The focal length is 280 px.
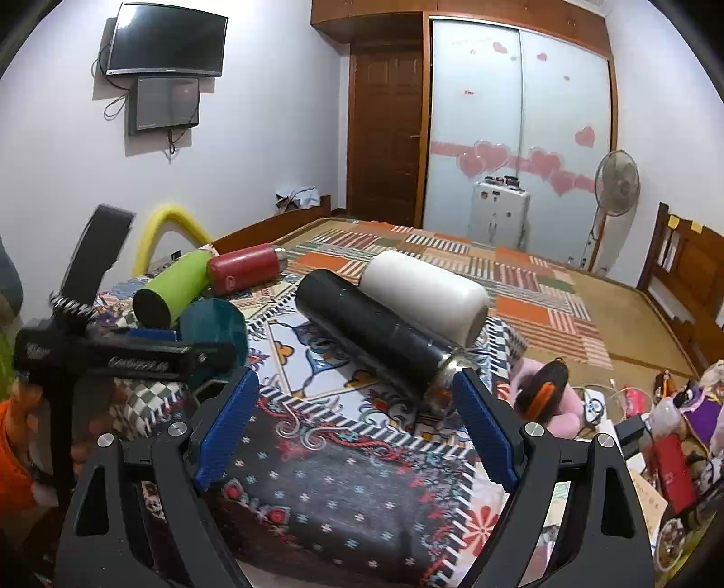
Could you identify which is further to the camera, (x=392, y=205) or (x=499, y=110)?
(x=392, y=205)

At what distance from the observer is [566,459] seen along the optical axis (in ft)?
0.183

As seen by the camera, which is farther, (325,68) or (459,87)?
(325,68)

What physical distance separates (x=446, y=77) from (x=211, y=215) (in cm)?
195.1

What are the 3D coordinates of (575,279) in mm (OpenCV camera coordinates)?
(1005, -93, 977)

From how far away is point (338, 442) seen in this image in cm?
19.7

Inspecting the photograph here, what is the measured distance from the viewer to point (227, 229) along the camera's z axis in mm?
1653

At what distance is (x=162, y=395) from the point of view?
0.215 meters

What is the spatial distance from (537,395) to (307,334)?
1.117 ft

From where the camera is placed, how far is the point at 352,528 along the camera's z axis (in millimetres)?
135

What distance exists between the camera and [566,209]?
1.587 metres

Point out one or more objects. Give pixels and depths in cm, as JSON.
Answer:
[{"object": "light green bottle", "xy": [174, 290], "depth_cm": 31.1}, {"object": "red bottle", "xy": [249, 267], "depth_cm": 39.9}, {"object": "black bottle", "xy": [376, 330], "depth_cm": 23.8}, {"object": "white bottle", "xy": [426, 294], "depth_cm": 26.5}]

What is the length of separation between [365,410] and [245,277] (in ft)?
0.898

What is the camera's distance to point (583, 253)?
1.647 m

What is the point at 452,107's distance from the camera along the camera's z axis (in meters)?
1.640

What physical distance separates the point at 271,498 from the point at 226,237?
92.4 centimetres

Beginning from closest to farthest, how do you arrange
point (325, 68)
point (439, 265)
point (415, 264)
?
point (415, 264) → point (439, 265) → point (325, 68)

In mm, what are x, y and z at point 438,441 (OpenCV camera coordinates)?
(68, 114, 198)
